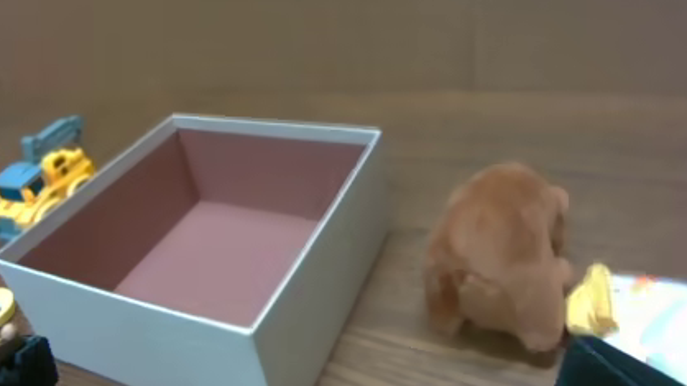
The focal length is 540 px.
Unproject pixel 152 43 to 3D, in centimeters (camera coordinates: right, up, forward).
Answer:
(-27.7, 21.6, 74.0)

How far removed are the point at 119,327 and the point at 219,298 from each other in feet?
0.346

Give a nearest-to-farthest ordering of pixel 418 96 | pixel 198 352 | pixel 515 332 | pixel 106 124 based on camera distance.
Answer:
pixel 198 352
pixel 515 332
pixel 418 96
pixel 106 124

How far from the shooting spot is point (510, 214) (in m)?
0.310

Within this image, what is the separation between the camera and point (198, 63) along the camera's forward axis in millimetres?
737

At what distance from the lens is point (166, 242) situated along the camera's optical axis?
1.481ft

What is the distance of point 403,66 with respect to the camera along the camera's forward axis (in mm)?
643

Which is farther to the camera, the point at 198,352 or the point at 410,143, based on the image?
the point at 410,143

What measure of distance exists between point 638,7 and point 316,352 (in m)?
0.460

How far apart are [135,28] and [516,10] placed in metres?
0.509

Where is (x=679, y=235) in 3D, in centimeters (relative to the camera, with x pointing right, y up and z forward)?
(23.7, -3.0, 39.8)

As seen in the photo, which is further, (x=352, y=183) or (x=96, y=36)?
(x=96, y=36)

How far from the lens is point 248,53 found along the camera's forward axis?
2.299 ft

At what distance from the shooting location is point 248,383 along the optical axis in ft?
0.877

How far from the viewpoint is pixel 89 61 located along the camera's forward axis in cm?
80.0

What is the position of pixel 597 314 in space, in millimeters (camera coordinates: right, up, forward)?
(140, -67, 309)

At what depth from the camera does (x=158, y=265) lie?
42.8 centimetres

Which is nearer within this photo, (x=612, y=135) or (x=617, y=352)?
(x=617, y=352)

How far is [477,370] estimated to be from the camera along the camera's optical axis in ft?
1.061

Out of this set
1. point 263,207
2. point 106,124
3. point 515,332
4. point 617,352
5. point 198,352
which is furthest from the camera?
point 106,124

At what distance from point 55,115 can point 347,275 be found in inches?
22.92

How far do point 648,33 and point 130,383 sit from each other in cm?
55.7

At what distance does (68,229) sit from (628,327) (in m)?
0.350
